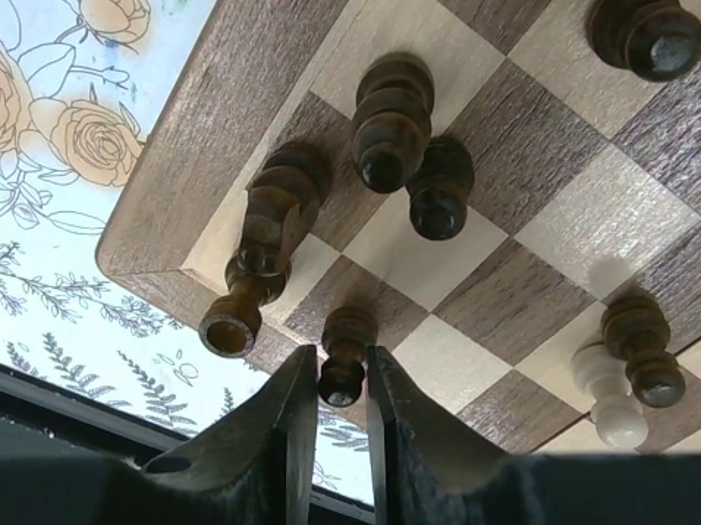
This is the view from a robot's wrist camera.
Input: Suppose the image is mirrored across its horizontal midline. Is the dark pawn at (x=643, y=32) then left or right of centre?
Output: right
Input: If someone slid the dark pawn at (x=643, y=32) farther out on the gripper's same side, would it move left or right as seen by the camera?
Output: right
